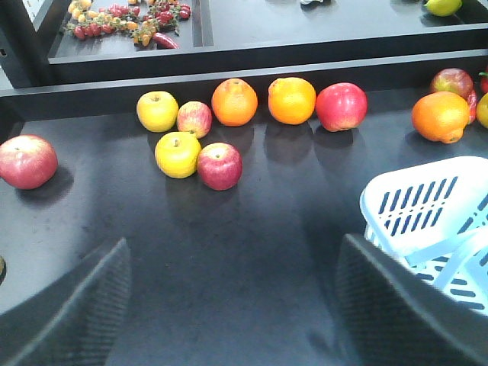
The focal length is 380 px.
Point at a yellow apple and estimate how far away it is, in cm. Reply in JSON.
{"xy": [177, 150], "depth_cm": 62.9}
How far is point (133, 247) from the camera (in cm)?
57.3
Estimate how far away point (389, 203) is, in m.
0.491
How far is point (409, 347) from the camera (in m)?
0.078
